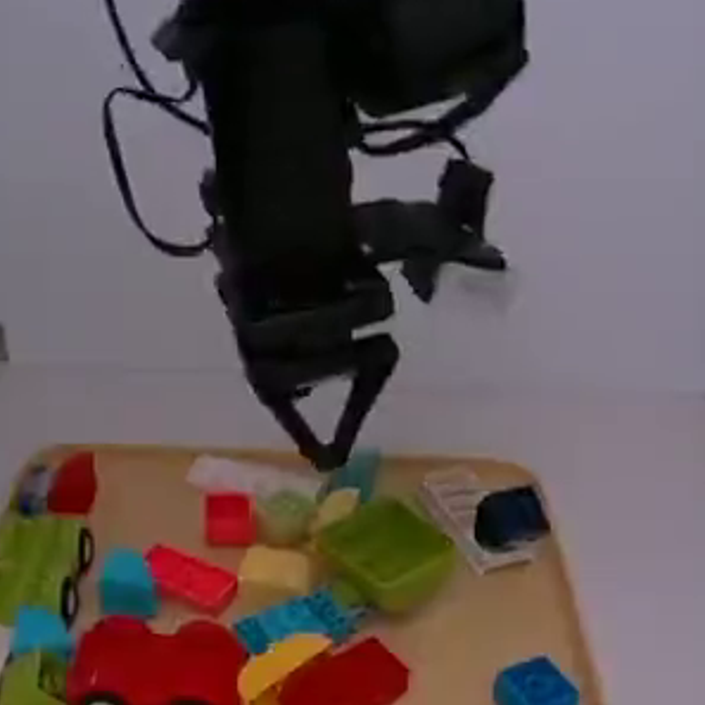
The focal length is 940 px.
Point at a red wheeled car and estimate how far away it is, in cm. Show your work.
Pixel: (129, 672)
Opposite edges: (73, 665), (236, 678)
Span in pixels = √((236 − 73)² + (678 − 665)²) = 164 px
Real span ≈ 8.9 cm
Depth = focal length × real span ÷ span in pixels = 940 × 8.9 ÷ 164 = 51.0 cm
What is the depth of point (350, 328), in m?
0.40
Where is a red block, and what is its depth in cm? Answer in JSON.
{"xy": [350, 684], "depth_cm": 50.7}
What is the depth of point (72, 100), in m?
0.70
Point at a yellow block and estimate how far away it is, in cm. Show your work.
Pixel: (267, 566)
Opposite edges: (243, 562), (308, 576)
Span in pixels = √((308 − 243)² + (576 − 562)²) = 66 px
Real span ≈ 4.2 cm
Depth = focal length × real span ÷ span in pixels = 940 × 4.2 ÷ 66 = 59.8 cm
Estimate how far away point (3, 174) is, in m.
0.74
